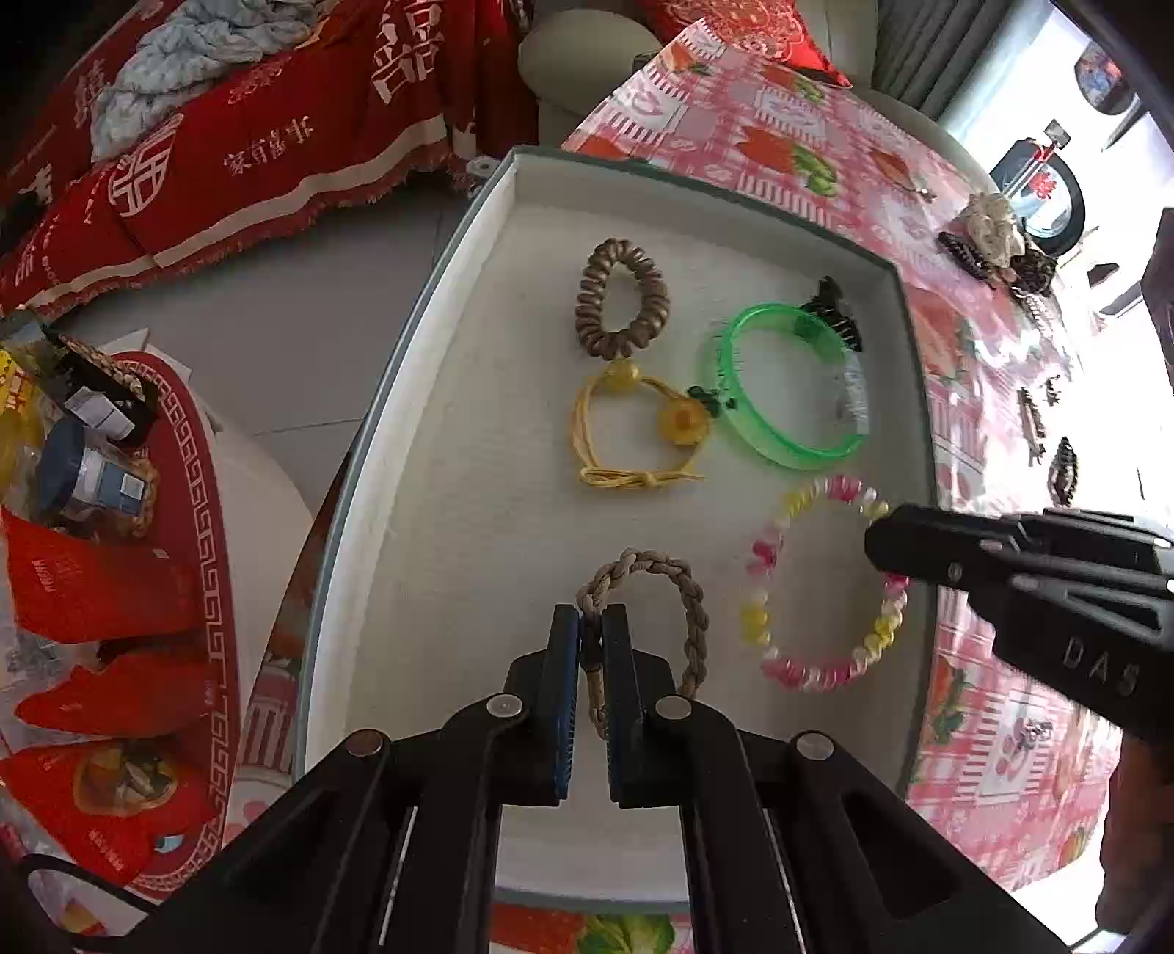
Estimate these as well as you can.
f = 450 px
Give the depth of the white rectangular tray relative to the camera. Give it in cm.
15 centimeters
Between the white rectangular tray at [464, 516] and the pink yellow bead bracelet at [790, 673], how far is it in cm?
12 centimeters
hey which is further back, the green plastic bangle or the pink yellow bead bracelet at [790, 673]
the green plastic bangle
